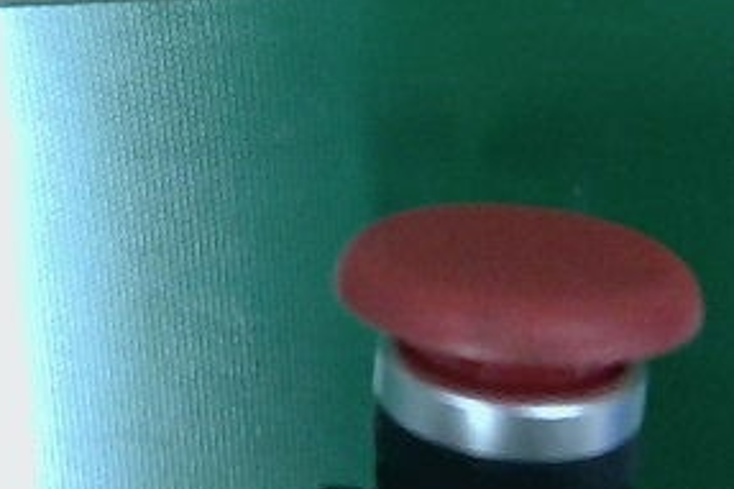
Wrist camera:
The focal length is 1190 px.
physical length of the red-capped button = 4.2cm
